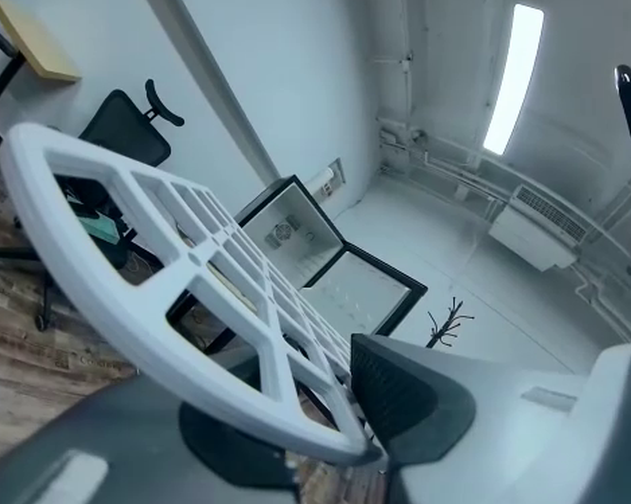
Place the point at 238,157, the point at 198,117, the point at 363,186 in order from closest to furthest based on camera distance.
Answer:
the point at 198,117, the point at 238,157, the point at 363,186

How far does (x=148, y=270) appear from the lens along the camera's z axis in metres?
1.46

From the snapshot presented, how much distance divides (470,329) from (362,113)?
2.65 metres

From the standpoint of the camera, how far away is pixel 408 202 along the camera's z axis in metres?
2.61

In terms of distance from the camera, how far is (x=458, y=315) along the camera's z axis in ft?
6.01

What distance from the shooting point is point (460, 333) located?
174.5cm

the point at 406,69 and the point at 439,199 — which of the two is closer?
the point at 406,69

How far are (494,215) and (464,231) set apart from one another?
429mm

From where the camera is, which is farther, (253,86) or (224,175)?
(224,175)

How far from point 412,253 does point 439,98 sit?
5.668 feet

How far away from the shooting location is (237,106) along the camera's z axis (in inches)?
50.63

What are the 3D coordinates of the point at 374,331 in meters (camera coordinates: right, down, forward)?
(0.186, 0.255, 0.611)

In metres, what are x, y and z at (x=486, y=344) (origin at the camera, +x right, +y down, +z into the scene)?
(1.730, 0.980, 1.603)

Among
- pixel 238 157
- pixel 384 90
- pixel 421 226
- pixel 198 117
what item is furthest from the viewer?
pixel 421 226

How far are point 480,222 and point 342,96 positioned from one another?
7.379 ft

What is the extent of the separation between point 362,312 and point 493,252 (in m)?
2.33

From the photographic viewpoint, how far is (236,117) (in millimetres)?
1352

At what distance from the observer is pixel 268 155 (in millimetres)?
1662

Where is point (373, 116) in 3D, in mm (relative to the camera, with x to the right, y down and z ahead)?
(694, -1647, 2104)

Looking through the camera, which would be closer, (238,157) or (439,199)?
(238,157)

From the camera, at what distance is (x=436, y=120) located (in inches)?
66.83

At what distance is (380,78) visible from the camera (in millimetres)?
1727

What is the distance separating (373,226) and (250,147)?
1778 mm
